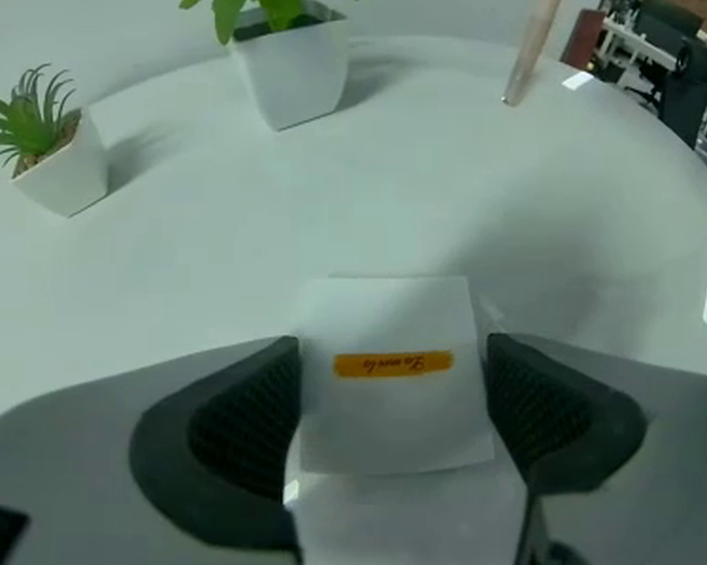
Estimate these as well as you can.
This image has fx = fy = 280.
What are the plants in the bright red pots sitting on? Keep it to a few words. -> The pots are white; a white table
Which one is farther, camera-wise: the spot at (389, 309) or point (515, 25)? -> point (515, 25)
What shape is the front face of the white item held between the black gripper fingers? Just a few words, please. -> Roughly square
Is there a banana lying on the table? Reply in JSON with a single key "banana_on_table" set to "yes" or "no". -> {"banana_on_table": "no"}
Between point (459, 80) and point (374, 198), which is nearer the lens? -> point (374, 198)
